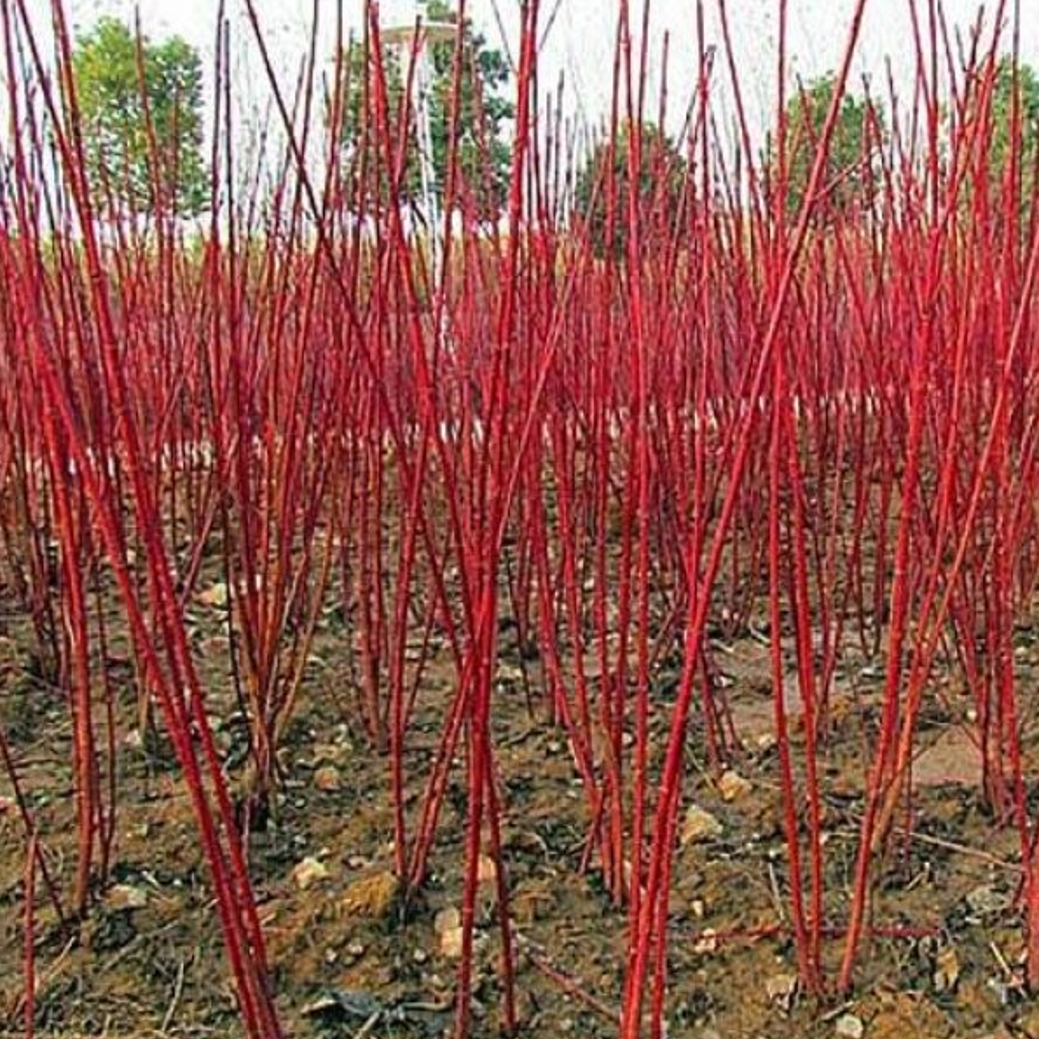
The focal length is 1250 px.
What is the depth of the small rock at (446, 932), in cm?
123.1
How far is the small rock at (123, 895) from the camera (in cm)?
126.2
